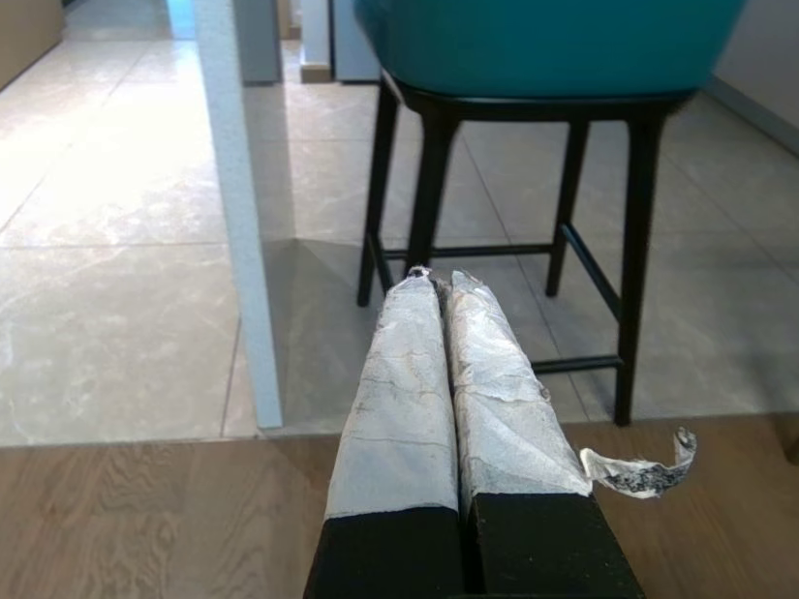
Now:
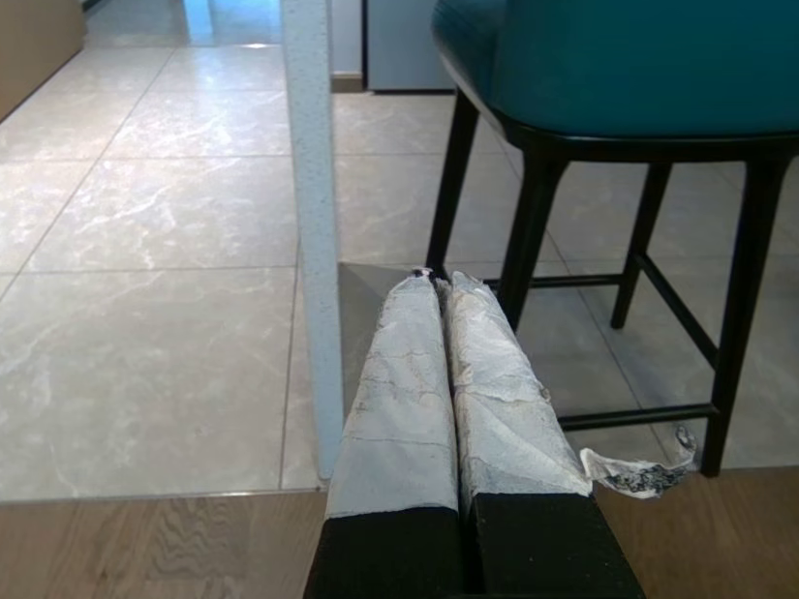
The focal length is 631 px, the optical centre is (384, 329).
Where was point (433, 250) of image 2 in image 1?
[369, 219]
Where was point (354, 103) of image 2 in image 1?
[322, 92]
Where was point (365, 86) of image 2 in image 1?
[333, 77]
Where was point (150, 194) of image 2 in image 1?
[118, 177]
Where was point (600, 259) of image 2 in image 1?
[543, 235]
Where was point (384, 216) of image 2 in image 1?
[341, 196]
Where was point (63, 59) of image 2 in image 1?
[41, 52]
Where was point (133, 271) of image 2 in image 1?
[97, 247]
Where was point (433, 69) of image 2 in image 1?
hidden
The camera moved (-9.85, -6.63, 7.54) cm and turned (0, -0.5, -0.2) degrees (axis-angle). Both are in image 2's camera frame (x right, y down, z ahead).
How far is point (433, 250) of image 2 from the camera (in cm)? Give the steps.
Same point in image 1: (369, 219)
Lens distortion: small
With the camera's turn undone = (369, 219) rotated by (0, 0.5, 0.2) degrees = (375, 219)
Shift in x = 375 − 433 = -58 px
Pixels from centre = 375 − 384 = -9 px
Depth = (focal length × move right − pixels from centre × move ahead) ÷ shift = (631 × (-9.85) − (-9) × 7.54) ÷ (-58) = (-6215.35 − (-67.86)) ÷ (-58) = -6147.49 ÷ (-58) = 106.0 cm
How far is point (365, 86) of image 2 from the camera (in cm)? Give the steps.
Same point in image 1: (333, 77)
Lens distortion: small
With the camera's turn undone = (333, 77) rotated by (0, 0.5, 0.2) degrees = (339, 77)
Shift in x = 339 − 365 = -26 px
Pixels from centre = 339 − 384 = -45 px
Depth = (focal length × move right − pixels from centre × move ahead) ÷ shift = (631 × (-9.85) − (-45) × 7.54) ÷ (-26) = (-6215.35 − (-339.3)) ÷ (-26) = -5876.05 ÷ (-26) = 226.0 cm
